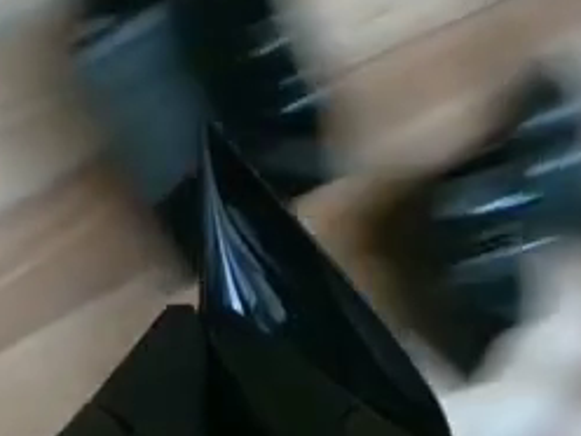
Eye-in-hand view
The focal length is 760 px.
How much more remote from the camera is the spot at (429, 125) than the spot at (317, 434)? The camera's distance to the spot at (429, 125) is greater than its distance to the spot at (317, 434) by 29.0 cm.
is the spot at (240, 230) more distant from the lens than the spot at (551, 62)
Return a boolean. False
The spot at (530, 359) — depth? In this image, the depth of the spot at (530, 359) is roughly 43.5 cm.
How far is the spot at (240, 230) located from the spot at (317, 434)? The spot at (317, 434) lies at a distance from the spot at (240, 230) of about 5.9 cm.
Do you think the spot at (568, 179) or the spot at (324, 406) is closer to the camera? Depth-wise, of the spot at (568, 179) and the spot at (324, 406), the nearer is the spot at (324, 406).
